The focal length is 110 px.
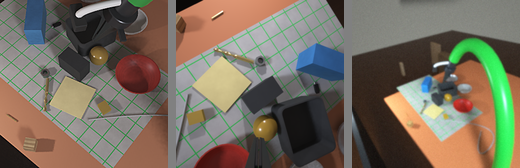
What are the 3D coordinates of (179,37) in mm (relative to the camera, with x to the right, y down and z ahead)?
(-203, -119, 286)

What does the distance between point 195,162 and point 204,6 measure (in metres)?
0.396

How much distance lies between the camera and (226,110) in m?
0.293

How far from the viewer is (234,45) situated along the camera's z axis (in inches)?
12.45

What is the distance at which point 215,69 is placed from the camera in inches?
11.62

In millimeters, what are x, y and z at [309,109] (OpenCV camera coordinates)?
(148, 77, 345)

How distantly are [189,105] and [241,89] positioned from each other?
133 mm

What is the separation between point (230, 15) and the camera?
321 millimetres

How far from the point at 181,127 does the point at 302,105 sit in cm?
32.2

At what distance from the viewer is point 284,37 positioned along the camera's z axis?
1.162 feet

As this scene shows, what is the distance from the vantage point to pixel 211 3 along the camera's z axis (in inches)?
12.30

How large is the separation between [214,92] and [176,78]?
9.6 centimetres

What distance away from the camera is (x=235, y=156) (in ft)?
0.943

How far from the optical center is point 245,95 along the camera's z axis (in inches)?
9.85

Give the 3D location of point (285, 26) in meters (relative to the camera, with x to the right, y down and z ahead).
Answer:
(0.081, -0.180, 0.359)

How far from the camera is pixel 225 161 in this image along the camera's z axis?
0.281 meters
